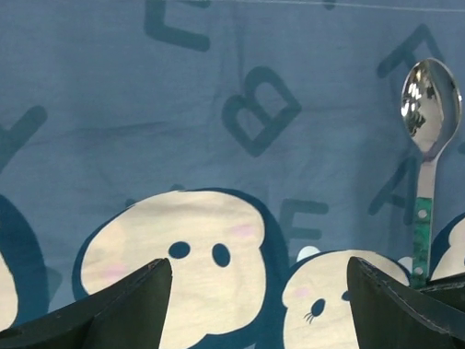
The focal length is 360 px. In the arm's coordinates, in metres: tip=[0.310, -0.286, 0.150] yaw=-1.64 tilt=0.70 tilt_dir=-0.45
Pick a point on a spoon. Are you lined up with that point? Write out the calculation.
Spoon: at (431, 97)
Going straight down, the gripper lands at: (207, 209)
Error right in the picture ≈ 0.186 m
Error up in the picture ≈ 0.084 m
Picture right, in the arm's axes = (cos(yaw), sin(yaw)) = (cos(-1.64), sin(-1.64)) = (-0.069, -0.998)
Picture up, in the arm's axes = (-sin(yaw), cos(yaw)) = (0.998, -0.069)
Move = error right * picture right + error up * picture up = 0.186 * (-0.069, -0.998) + 0.084 * (0.998, -0.069) = (0.071, -0.191) m
Target = tip + move = (0.310, -0.286) + (0.071, -0.191) = (0.381, -0.477) m
Distance to move = sqrt(0.071^2 + (-0.191)^2) = 0.204 m
Lined up (within 0.02 m)? 0.204 >= 0.02, so no
